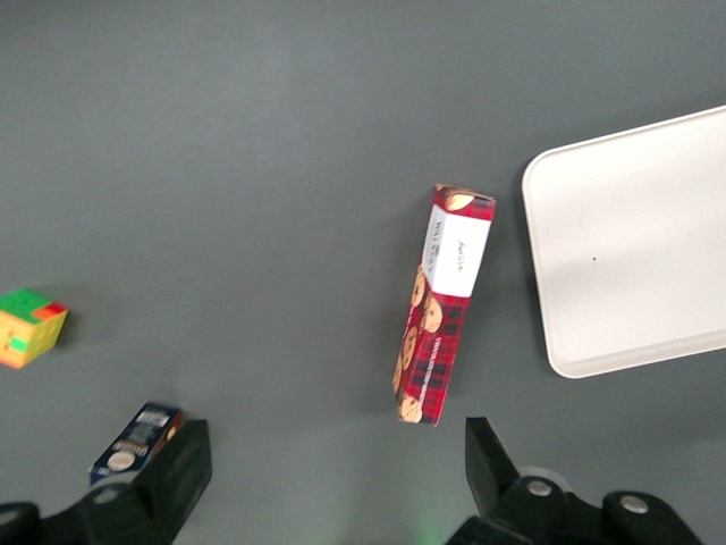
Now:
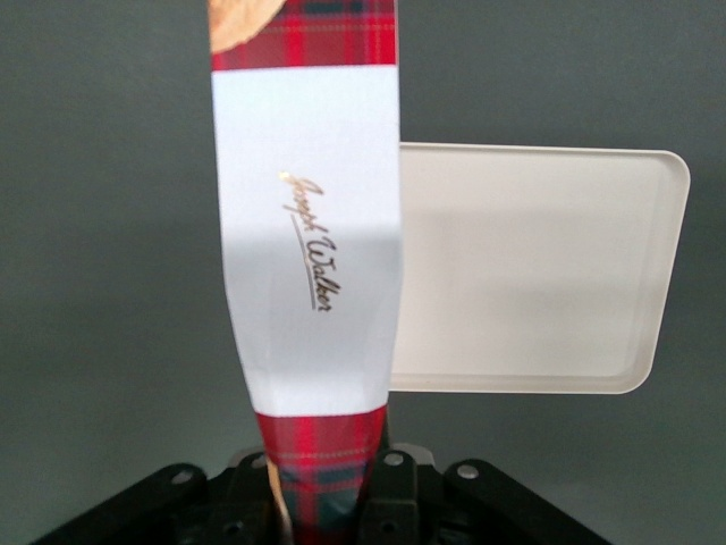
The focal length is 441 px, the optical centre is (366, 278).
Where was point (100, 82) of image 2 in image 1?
[306, 155]
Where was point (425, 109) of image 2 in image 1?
[613, 96]
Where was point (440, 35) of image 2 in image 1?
[619, 21]
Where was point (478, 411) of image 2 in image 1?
[706, 370]
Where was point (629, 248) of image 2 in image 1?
out of view
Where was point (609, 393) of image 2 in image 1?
out of view
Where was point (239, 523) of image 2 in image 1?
on the gripper
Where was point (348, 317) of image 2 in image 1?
out of view
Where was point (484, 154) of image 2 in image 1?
[680, 123]
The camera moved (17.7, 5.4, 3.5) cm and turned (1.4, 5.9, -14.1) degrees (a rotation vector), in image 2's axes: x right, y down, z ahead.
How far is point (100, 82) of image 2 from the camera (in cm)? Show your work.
In image 1: (306, 155)
Lens distortion: small
Corrected for the turn = (306, 155) rotated by (-1.4, -5.9, 14.1) degrees = (291, 148)
Disparity in x = 291 - 100 = 191 px
Pixels from centre = 291 - 366 = -75 px
Depth = (focal length * move right - pixels from centre * move ahead) / disparity = (441 * 17.7 - (-75) * 3.5) / 191 = (7805.7 - (-262.5)) / 191 = 8068.2 / 191 = 42.2 cm
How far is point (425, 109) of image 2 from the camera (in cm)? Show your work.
In image 1: (613, 96)
Lens distortion: small
Corrected for the turn = (613, 96) rotated by (-1.4, -5.9, 14.1) degrees = (588, 174)
Disparity in x = 588 - 425 = 163 px
Pixels from centre = 588 - 366 = 222 px
Depth = (focal length * move right - pixels from centre * move ahead) / disparity = (441 * 17.7 - 222 * 3.5) / 163 = (7805.7 - 777) / 163 = 7028.7 / 163 = 43.1 cm
